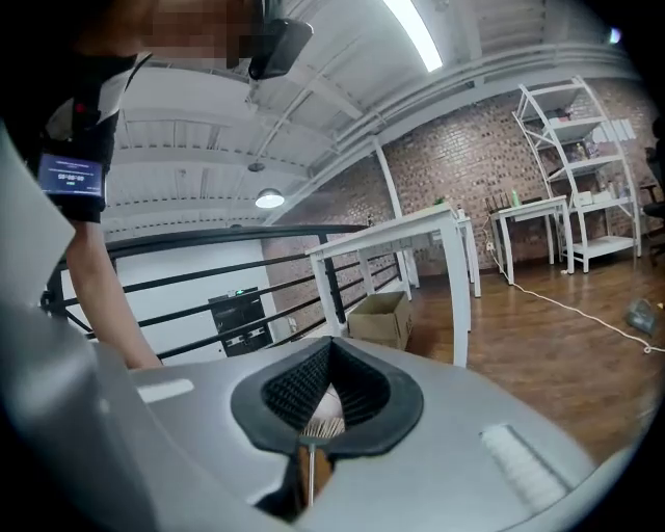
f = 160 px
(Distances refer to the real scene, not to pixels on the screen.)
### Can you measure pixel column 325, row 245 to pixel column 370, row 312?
approx. 70 cm

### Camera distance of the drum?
not in frame

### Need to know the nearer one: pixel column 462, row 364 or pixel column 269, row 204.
pixel column 462, row 364

